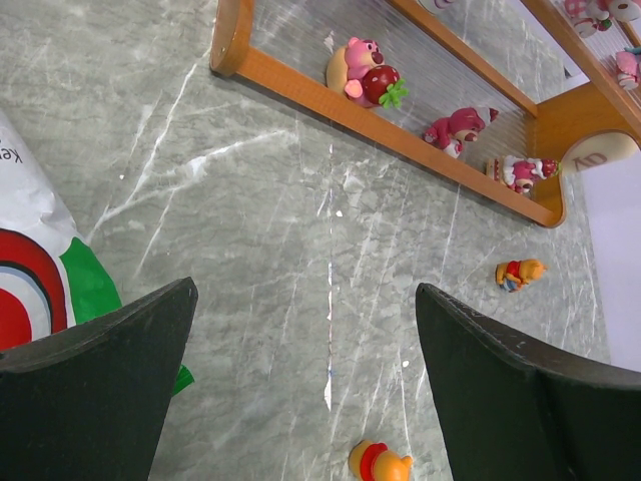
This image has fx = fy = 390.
Along the gripper's pointing direction, the pink toy seen at (448, 132) lies ahead of the fingertips by 26.2 cm.
The side of the gripper that the strawberry toy seen at (384, 89) is on is the right.
The pink toy seen at (448, 132) is positioned to the gripper's right.
The horizontal offset in the image from the tool tip to the orange toy seen at (373, 461) is 4.3 cm to the right.
Measured left/right from the fingertips, the chip bag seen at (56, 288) sits 8.9 cm to the left.
